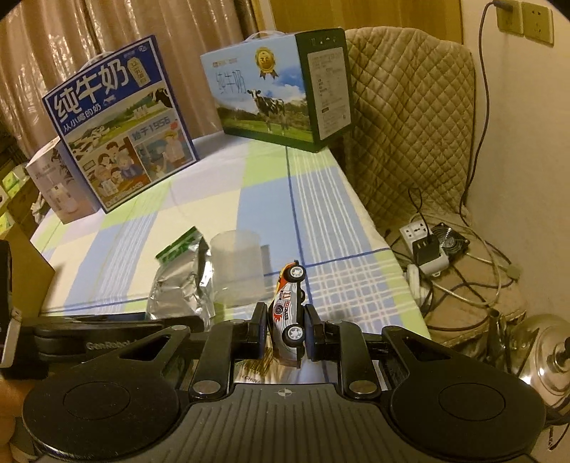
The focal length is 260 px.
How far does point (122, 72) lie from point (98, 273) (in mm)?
337

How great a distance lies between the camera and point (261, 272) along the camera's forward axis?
0.916ft

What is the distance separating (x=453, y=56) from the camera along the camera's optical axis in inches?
16.71

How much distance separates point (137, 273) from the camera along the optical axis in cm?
31.8

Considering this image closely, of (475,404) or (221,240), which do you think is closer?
(475,404)

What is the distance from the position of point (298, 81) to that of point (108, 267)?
1.304 feet

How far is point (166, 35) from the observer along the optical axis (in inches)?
37.83

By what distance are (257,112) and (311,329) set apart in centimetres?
45.2

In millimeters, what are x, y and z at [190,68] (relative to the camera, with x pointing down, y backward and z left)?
(-934, -1101, 492)

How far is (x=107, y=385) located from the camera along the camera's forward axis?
0.160 ft

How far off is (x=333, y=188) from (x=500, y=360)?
0.413 meters

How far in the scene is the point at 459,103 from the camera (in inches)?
19.81

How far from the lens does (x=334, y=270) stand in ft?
0.861

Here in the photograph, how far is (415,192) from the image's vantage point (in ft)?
2.214

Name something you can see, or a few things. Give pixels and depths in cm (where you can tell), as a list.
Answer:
- kettle (549, 360)
- quilted chair (409, 118): 54.1 cm
- small toy race car (288, 313): 12.3 cm
- pouch (181, 281)
- white humidifier box (53, 185)

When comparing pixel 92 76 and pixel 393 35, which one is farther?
pixel 393 35

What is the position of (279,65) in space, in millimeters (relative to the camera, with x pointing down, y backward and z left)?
(-277, -338, 8)

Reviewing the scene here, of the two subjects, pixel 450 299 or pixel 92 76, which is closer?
pixel 92 76
